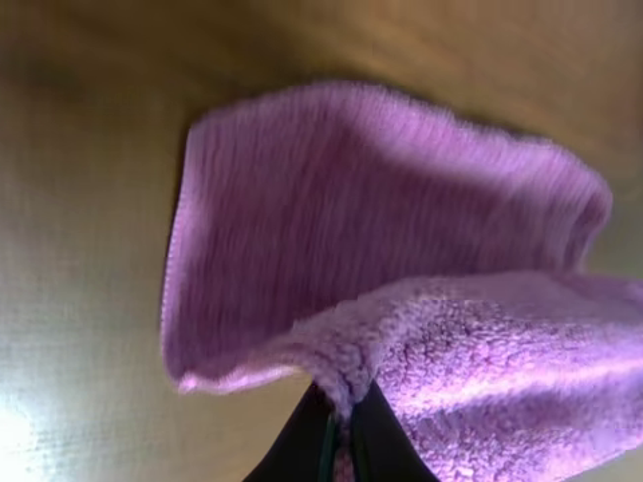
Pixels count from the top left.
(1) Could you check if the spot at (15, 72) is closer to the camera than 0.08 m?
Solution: No
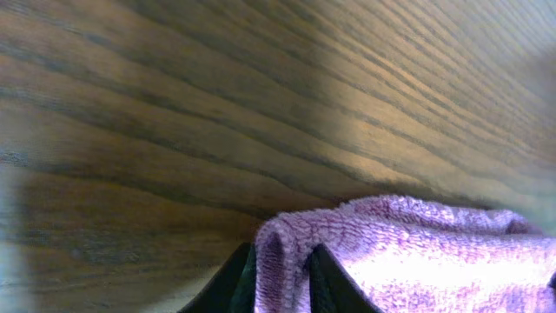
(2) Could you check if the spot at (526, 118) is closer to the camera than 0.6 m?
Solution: Yes
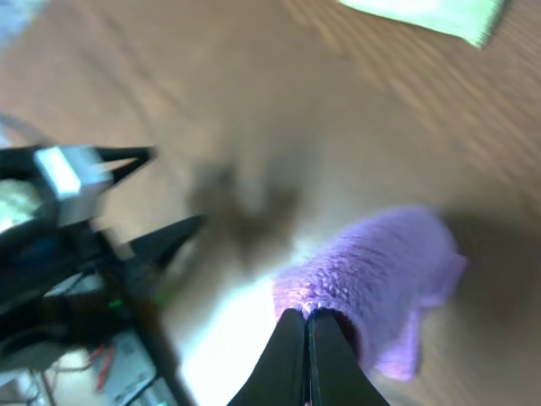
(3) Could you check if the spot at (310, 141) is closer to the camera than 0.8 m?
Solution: Yes
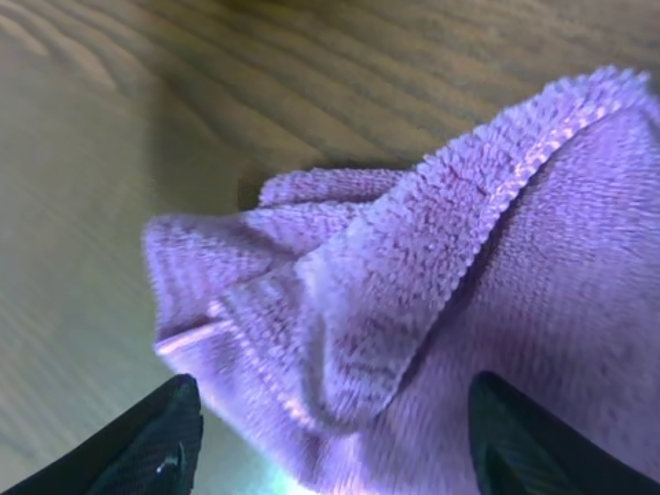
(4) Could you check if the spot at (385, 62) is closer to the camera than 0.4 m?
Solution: Yes
